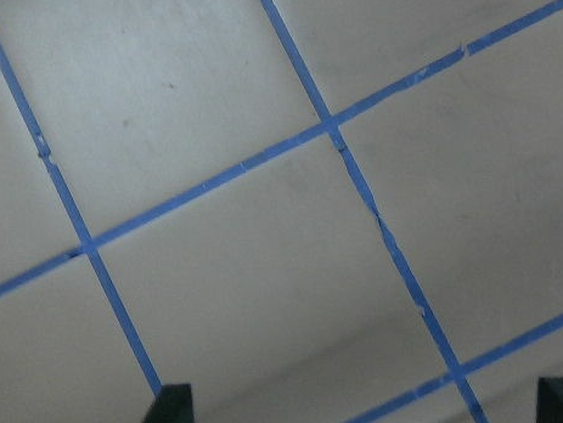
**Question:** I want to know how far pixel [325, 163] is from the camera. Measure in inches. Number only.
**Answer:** 19.2

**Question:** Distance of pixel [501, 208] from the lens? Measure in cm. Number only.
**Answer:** 46.6

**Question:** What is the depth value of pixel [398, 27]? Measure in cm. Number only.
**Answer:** 47.8

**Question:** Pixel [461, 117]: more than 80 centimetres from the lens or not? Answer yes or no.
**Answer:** no

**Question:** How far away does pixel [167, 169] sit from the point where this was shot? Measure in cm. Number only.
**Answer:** 50.7

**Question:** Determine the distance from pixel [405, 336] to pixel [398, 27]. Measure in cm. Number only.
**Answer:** 26.7

